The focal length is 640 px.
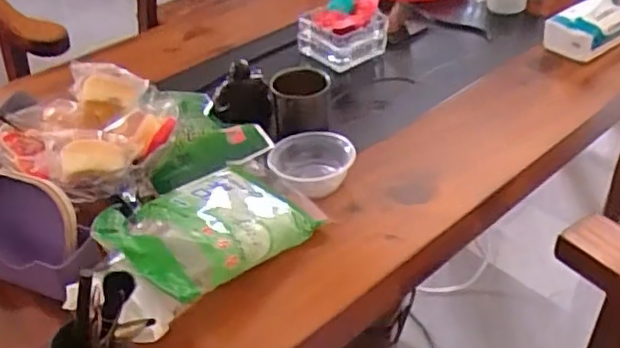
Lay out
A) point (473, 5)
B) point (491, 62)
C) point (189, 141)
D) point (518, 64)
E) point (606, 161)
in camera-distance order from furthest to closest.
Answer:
point (606, 161) > point (473, 5) > point (491, 62) > point (518, 64) > point (189, 141)

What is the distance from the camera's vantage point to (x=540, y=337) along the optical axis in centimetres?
150.3

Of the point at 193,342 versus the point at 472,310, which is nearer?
the point at 193,342

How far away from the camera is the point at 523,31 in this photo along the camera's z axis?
1261 millimetres

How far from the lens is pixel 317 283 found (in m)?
0.73

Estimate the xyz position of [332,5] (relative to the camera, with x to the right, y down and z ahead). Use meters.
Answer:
(0.042, -0.316, 1.198)

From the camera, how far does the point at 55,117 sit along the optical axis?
80.5 cm

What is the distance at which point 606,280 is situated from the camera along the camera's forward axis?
0.85 metres

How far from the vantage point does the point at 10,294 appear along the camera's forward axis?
29.54 inches

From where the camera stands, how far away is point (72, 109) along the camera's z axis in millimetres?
825

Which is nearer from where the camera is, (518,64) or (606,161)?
(518,64)

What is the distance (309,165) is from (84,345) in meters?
0.41

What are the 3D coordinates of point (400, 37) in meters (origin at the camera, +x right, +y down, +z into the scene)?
(0.174, -0.263, 1.229)

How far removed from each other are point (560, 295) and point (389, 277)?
1.41 m

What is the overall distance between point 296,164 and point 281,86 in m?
0.13

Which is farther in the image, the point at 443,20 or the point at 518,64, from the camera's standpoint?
the point at 443,20

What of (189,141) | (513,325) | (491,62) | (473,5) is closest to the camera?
(189,141)

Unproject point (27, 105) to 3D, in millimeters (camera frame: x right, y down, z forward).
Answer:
(-364, -88, 823)

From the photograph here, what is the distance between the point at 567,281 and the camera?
6.371 feet

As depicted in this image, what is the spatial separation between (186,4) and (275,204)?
159.3 cm

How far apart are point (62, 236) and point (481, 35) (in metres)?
0.91

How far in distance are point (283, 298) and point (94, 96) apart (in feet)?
1.22

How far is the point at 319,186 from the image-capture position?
82.5cm
